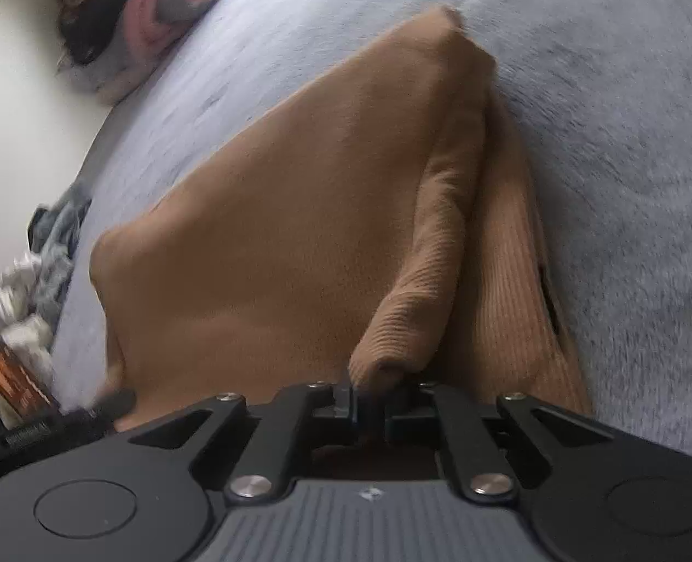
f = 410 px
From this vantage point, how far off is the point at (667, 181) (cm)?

approximately 10.6 cm

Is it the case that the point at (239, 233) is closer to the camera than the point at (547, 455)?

no

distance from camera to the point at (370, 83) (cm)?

approximately 17.1 cm

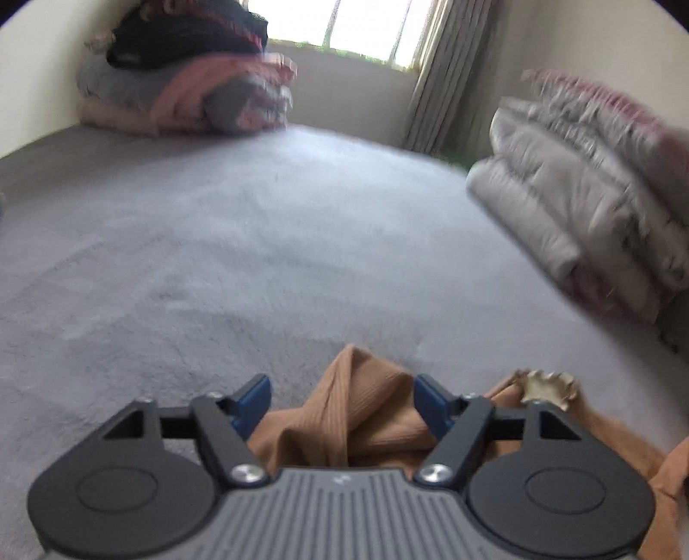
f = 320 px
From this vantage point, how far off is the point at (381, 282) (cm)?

approximately 36.4 cm

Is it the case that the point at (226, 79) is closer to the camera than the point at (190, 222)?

no

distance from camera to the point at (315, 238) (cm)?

approximately 40.9 cm

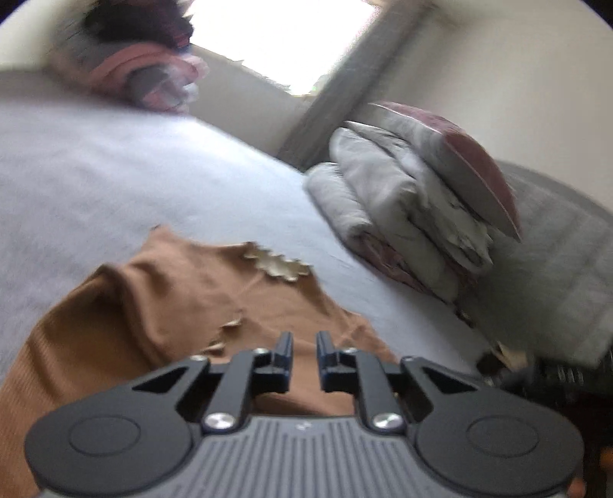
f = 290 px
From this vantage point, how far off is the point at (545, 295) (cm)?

approximately 63.0 cm

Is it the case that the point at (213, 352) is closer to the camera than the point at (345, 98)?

yes

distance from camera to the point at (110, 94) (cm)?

approximately 70.8 cm

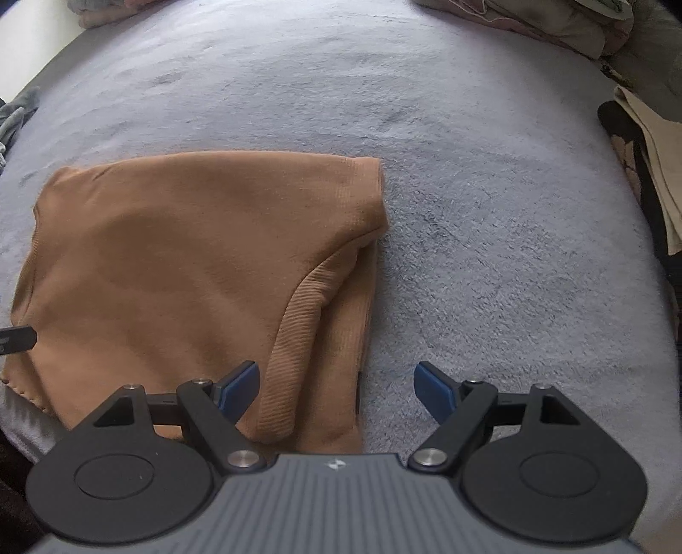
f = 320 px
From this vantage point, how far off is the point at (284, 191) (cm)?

approximately 20.4 cm

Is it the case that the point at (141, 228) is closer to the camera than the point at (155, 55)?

yes

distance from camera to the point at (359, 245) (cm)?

approximately 19.2 cm

